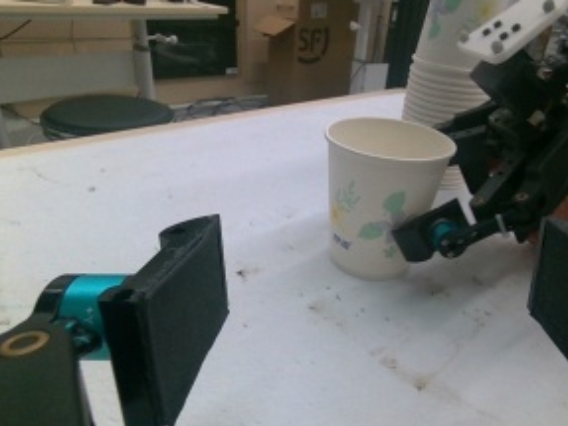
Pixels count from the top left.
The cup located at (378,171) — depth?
It's roughly 21.6 centimetres from the lens.
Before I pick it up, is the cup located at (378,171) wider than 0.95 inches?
yes
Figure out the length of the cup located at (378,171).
It's about 9.9 centimetres long.
